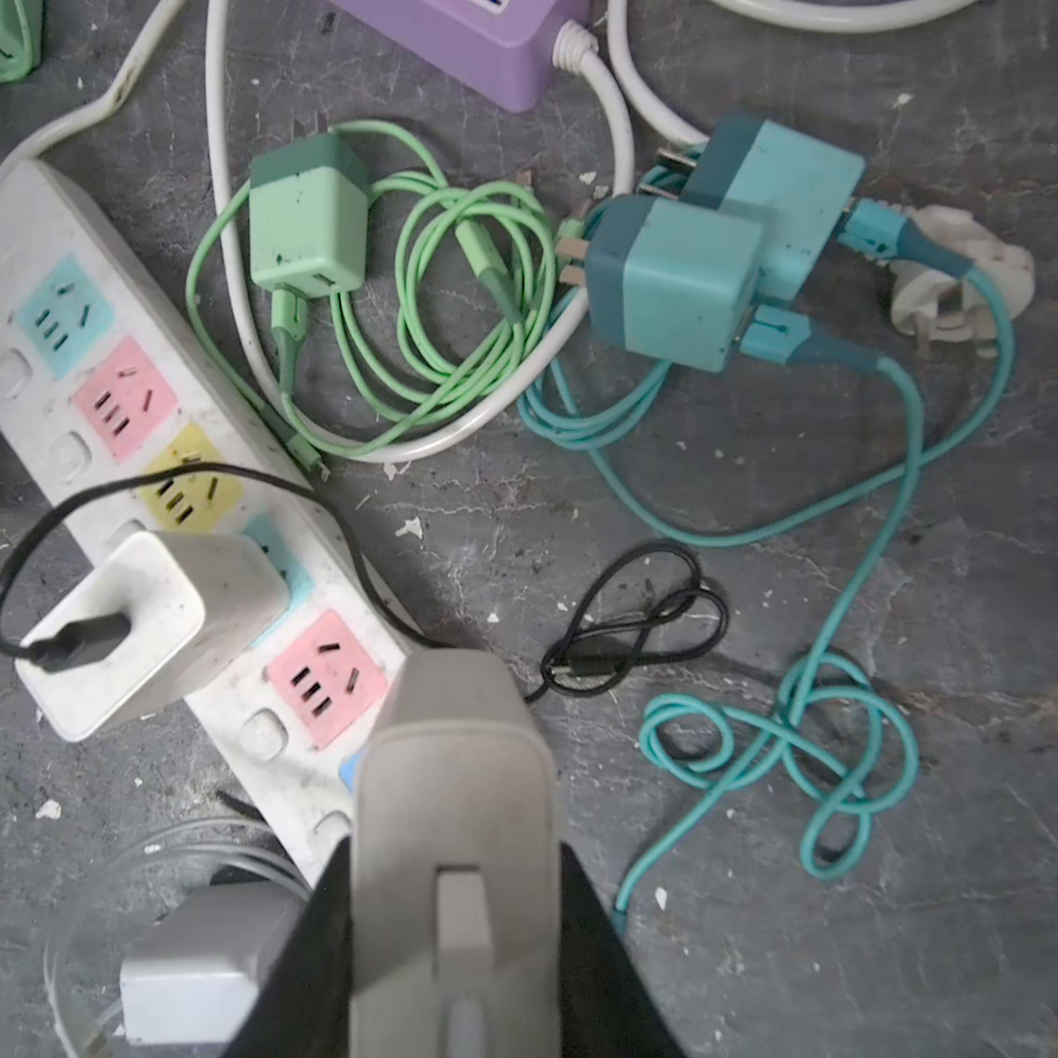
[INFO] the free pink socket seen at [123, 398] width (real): 0.033 meters.
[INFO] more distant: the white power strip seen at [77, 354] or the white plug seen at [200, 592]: The white power strip.
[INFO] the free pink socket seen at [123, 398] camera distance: 0.225 meters.
